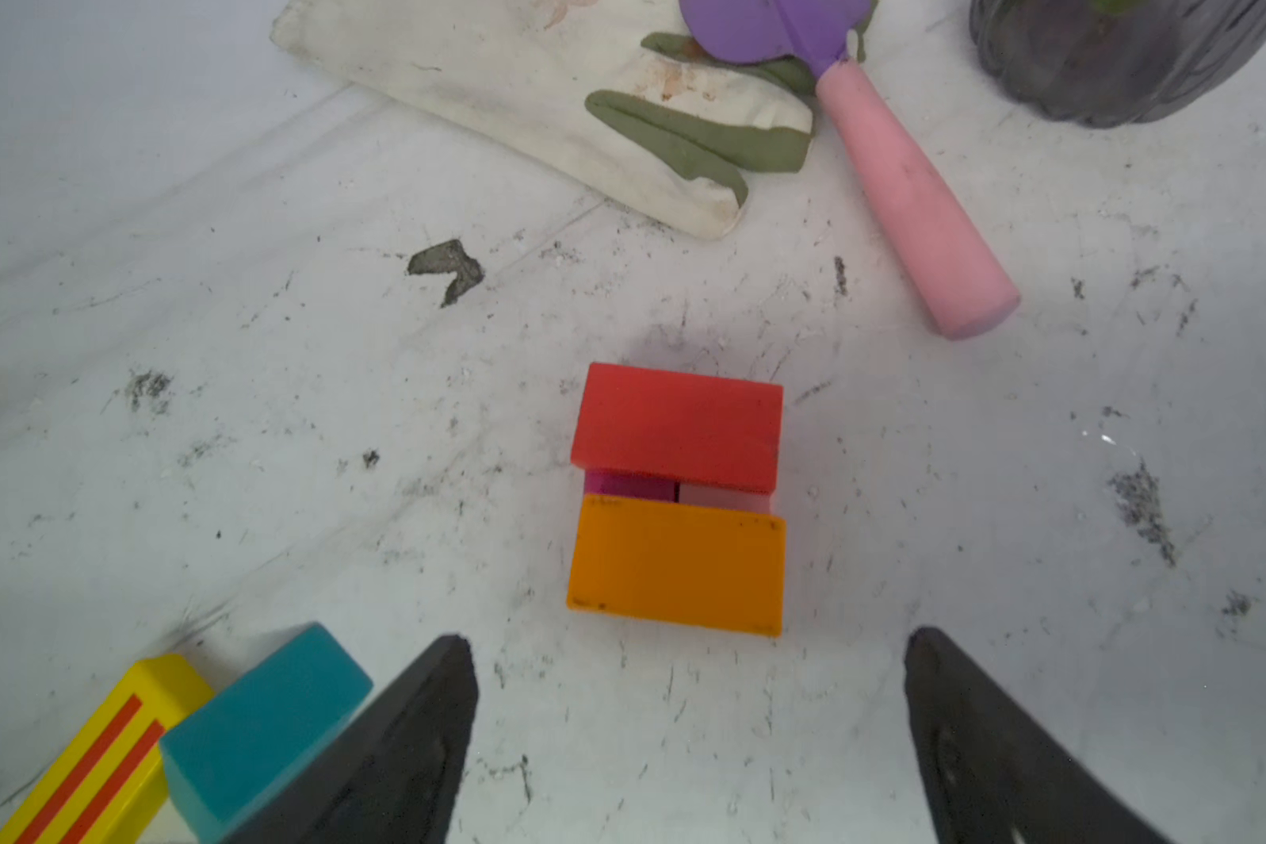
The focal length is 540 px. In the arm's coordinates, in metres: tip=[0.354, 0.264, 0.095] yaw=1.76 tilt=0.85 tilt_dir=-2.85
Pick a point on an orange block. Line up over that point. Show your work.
Orange block: at (669, 561)
Where the gripper would land: (700, 631)
Gap right in the image ≈ -0.008 m
Gap up in the image ≈ 0.017 m
Image right, in the arm's axes = (cos(yaw), sin(yaw)) = (cos(1.76), sin(1.76)) = (-0.188, 0.982)
Image up, in the arm's axes = (-sin(yaw), cos(yaw)) = (-0.982, -0.188)
Move = gap right × image right + gap up × image up = -0.008 × (-0.188, 0.982) + 0.017 × (-0.982, -0.188) = (-0.015, -0.011) m
Goal = tip + move = (0.354, 0.264) + (-0.015, -0.011) = (0.339, 0.253) m
Length of the move = √((-0.015)² + (-0.011)²) = 0.019 m
Already lined up (within 0.02 m)? 0.019 < 0.02, so yes
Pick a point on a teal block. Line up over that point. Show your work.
Teal block: at (235, 753)
Where the gripper would land: (700, 631)
Gap right in the image ≈ -0.129 m
Gap up in the image ≈ -0.029 m
Image right, in the arm's axes = (cos(yaw), sin(yaw)) = (cos(1.76), sin(1.76)) = (-0.188, 0.982)
Image up, in the arm's axes = (-sin(yaw), cos(yaw)) = (-0.982, -0.188)
Move = gap right × image right + gap up × image up = -0.129 × (-0.188, 0.982) + (-0.029) × (-0.982, -0.188) = (0.053, -0.121) m
Goal = tip + move = (0.354, 0.264) + (0.053, -0.121) = (0.407, 0.143) m
Length of the move = √(0.053² + (-0.121)²) = 0.132 m
Already lined up (within 0.02 m)? 0.132 ≥ 0.02, so no
